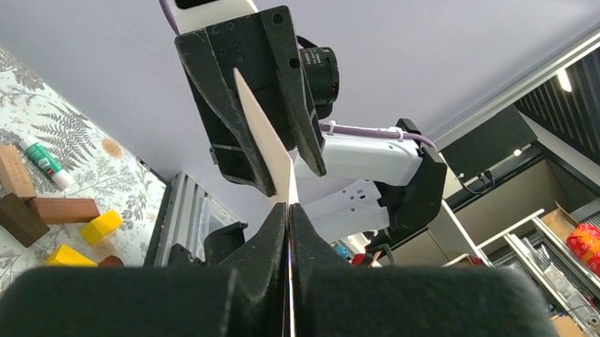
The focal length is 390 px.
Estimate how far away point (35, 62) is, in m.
0.680
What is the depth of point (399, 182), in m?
0.490
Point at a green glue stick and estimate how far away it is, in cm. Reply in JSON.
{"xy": [44, 160], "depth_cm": 51.4}
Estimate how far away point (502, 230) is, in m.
3.936
